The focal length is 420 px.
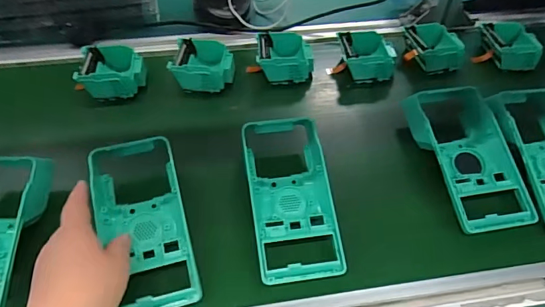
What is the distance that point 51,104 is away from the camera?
55.7 centimetres

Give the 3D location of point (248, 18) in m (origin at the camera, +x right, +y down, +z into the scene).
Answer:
(-0.039, -0.219, 0.688)

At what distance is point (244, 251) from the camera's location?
43.0 cm

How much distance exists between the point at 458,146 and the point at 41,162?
462 mm

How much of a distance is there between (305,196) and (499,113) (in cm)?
24.8

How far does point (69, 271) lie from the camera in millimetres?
322

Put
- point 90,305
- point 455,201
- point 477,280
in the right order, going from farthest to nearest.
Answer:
point 455,201
point 477,280
point 90,305

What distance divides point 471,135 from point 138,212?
40.0 centimetres

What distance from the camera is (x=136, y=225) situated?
0.412 meters

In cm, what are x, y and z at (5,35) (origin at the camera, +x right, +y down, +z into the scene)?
(-41.6, -18.3, 65.9)

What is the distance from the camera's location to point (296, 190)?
17.46 inches

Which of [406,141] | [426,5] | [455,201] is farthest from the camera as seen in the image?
[426,5]

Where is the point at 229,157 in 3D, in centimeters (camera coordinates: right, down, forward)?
(-5.1, 0.4, 50.4)

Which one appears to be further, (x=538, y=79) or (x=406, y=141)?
(x=538, y=79)

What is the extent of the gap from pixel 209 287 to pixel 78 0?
1.606 ft

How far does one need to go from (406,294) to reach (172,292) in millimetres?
213

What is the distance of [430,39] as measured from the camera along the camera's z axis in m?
0.652

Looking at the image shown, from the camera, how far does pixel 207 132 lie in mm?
532

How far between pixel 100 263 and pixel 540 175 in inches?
17.97

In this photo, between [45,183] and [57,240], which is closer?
[57,240]

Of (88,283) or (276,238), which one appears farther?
(276,238)

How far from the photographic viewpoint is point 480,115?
506 mm

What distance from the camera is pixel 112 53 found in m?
0.592
